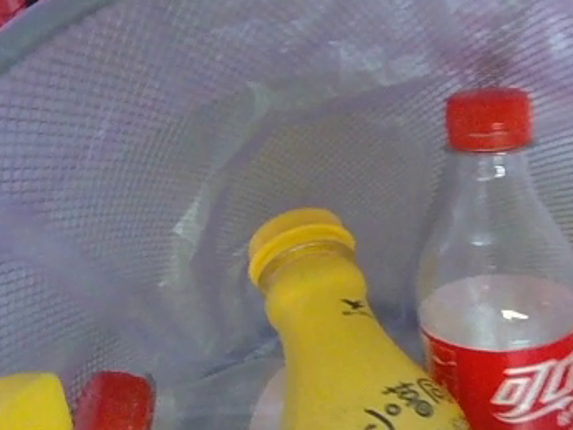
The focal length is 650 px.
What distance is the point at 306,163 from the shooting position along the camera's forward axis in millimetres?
248

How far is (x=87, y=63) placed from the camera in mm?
177

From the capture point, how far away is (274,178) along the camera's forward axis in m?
0.25

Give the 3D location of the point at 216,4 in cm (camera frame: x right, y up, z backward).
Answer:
(-1.9, 5.8, -18.0)

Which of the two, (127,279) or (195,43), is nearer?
(195,43)

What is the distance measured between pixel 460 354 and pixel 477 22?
0.11 metres

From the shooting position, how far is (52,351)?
246 mm

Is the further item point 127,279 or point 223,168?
point 127,279

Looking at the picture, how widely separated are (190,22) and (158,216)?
0.09m

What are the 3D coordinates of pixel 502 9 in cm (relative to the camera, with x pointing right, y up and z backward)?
(6.7, 6.4, -19.2)

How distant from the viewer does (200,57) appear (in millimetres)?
191

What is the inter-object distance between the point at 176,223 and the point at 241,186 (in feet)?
0.09

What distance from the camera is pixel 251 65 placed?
20.0 cm

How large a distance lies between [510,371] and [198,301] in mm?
147

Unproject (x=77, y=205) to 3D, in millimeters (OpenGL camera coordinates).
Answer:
(-64, 4, -214)

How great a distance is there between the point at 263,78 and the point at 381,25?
41mm

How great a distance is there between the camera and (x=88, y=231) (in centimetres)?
22.6

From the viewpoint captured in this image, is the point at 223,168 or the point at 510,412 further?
the point at 223,168

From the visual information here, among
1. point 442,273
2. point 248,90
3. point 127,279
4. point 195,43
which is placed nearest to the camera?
point 195,43

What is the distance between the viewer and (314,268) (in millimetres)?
251

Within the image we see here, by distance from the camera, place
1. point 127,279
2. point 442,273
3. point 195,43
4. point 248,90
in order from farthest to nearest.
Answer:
point 127,279 → point 442,273 → point 248,90 → point 195,43

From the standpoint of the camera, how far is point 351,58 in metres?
0.21

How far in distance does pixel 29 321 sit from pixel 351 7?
144 mm
